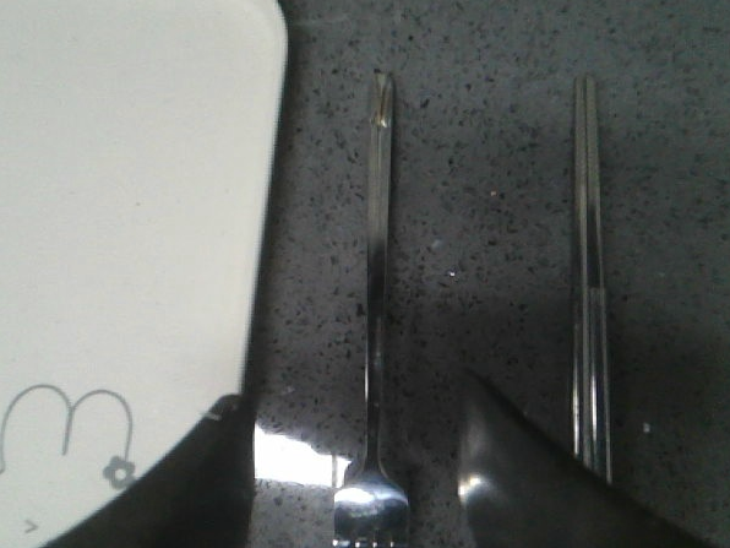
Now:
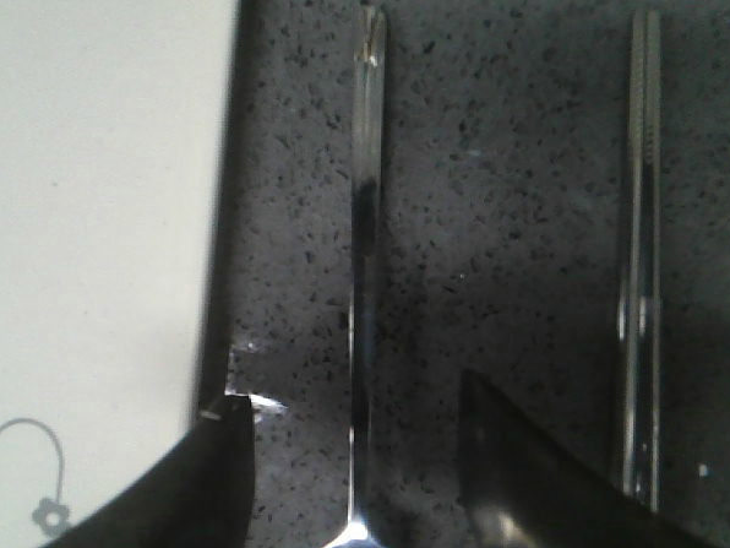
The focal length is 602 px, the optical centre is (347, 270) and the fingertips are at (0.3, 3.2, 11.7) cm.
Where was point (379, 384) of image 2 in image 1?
[389, 360]
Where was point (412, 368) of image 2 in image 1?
[414, 347]
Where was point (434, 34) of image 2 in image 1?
[428, 94]
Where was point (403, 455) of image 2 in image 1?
[407, 418]
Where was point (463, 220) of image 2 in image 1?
[453, 231]
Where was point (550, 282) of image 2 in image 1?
[520, 279]
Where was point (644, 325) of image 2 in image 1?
[594, 311]
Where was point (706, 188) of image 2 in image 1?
[636, 206]
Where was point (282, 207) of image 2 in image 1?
[313, 222]
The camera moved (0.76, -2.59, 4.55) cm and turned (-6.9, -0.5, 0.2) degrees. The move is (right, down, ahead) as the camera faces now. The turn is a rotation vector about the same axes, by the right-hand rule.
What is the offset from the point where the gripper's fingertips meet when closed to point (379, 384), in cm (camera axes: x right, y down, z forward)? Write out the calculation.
Same point in image 1: (389, 360)
Lens distortion: small
Corrected for the turn = (389, 360) rotated by (6.9, 0.5, -0.2) degrees = (394, 287)
Disparity in y = 287 - 384 = -97 px
Pixels from centre = 287 - 270 = 17 px
Depth = (focal length · move down - pixels from centre · move ahead) / disparity = (602 · (-2.59) - 17 · 4.55) / (-97) = (-1559.18 - 77.35) / (-97) = -1636.53 / (-97) = 16.9 cm
Right of the camera = (x - centre x) · depth / focal length = (379 - 347) · 16.9 / 602 = 0.9 cm
Down from the camera = (y - centre y) · depth / focal length = (384 - 270) · 16.9 / 602 = 3.2 cm
Offset = (right, down, depth) - fingertips = (0.9, 3.2, 16.9) - (0.3, 3.2, 11.7) = (0.6, 0.0, 5.2) cm
Between the fingers? no
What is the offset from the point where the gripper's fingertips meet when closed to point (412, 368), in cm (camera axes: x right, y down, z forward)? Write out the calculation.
Same point in image 1: (414, 347)
Lens distortion: small
Corrected for the turn = (414, 347) rotated by (6.9, 0.5, -0.2) degrees = (419, 274)
Disparity in y = 274 - 368 = -94 px
Pixels from centre = 274 - 270 = 4 px
Depth = (focal length · move down - pixels from centre · move ahead) / disparity = (602 · (-2.59) - 4 · 4.55) / (-94) = (-1559.18 - 18.2) / (-94) = -1577.38 / (-94) = 16.8 cm
Right of the camera = (x - centre x) · depth / focal length = (412 - 347) · 16.8 / 602 = 1.8 cm
Down from the camera = (y - centre y) · depth / focal length = (368 - 270) · 16.8 / 602 = 2.7 cm
Offset = (right, down, depth) - fingertips = (1.8, 2.7, 16.8) - (0.3, 3.2, 11.7) = (1.5, -0.5, 5.1) cm
Between the fingers? no
